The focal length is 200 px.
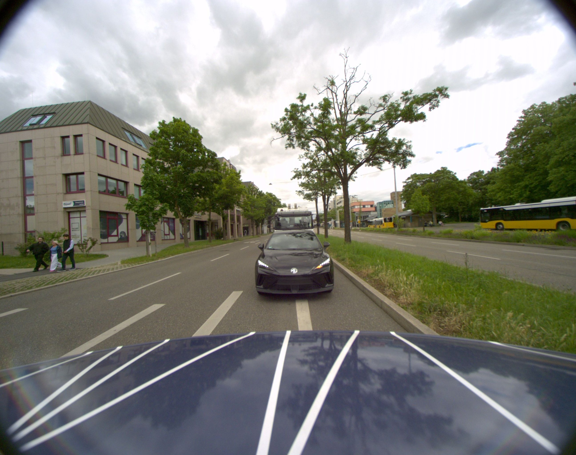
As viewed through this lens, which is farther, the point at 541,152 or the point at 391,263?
the point at 541,152

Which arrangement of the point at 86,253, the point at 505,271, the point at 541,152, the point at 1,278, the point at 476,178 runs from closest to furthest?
1. the point at 505,271
2. the point at 1,278
3. the point at 86,253
4. the point at 541,152
5. the point at 476,178

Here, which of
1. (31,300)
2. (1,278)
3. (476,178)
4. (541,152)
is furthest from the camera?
(476,178)

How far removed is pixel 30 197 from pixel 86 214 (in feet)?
17.6

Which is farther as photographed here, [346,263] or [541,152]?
[541,152]

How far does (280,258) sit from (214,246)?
53.3 feet

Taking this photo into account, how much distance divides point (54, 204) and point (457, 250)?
3122cm

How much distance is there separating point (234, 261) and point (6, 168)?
24.5 metres

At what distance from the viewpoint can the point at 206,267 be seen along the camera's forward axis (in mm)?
9719

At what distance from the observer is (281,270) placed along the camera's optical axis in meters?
4.33

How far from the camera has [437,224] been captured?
43.6 meters

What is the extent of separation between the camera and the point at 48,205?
17664 millimetres

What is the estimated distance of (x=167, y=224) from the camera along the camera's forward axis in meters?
27.0

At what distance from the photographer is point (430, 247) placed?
13.8m

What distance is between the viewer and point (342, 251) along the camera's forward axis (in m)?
10.8

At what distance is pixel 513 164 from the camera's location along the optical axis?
1003 inches

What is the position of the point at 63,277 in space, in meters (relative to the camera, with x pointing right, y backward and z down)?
(-9.78, -8.76, 2.07)

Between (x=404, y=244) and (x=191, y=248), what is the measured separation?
704 inches

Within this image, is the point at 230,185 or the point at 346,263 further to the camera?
the point at 230,185

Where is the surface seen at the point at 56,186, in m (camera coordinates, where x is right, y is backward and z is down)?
(-20.26, -17.61, -3.73)

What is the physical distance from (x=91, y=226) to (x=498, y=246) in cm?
3094

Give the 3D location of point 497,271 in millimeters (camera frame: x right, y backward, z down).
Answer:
(6878, -6663, 1373)

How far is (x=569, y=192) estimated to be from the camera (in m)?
20.3
